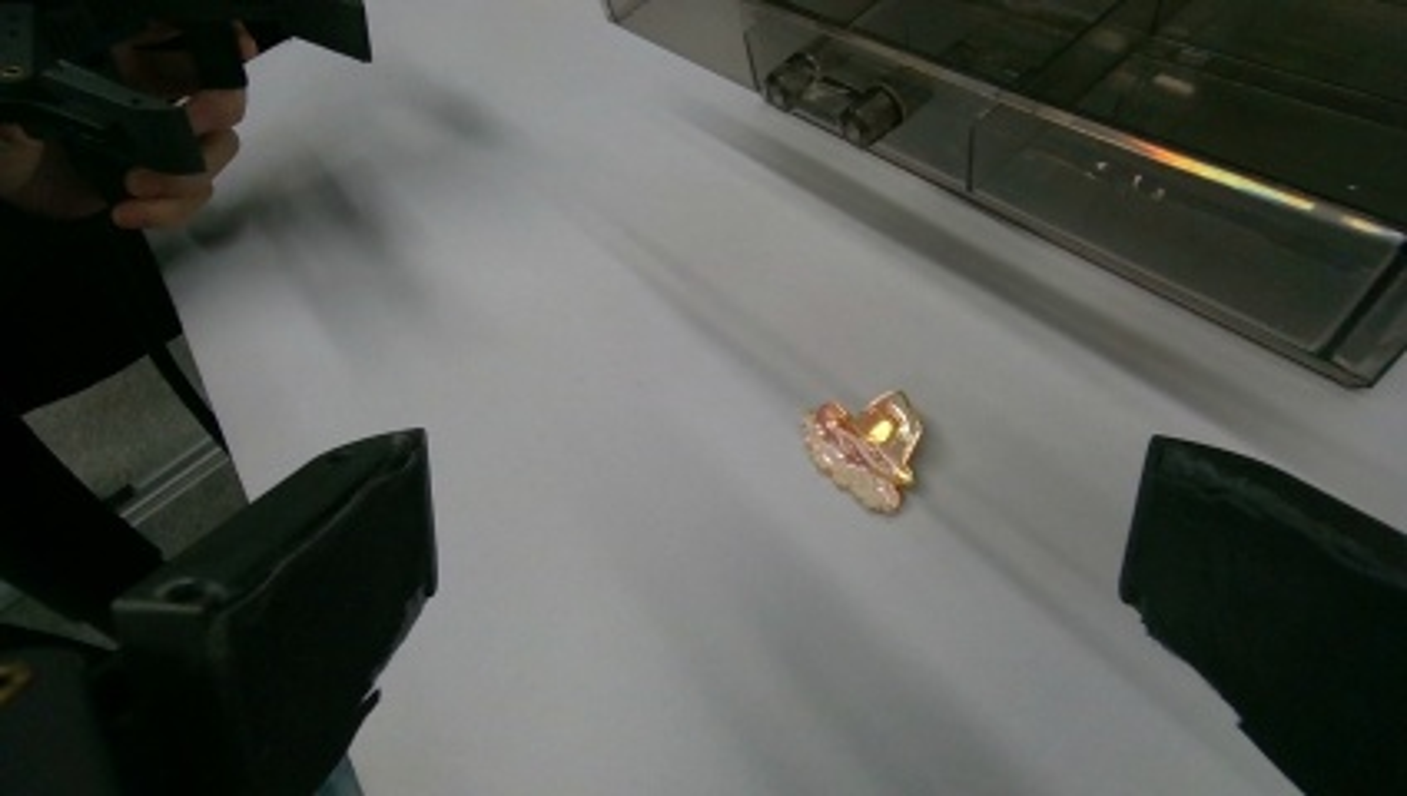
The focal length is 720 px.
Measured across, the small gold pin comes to 0.03m.
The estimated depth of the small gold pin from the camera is 0.20m.
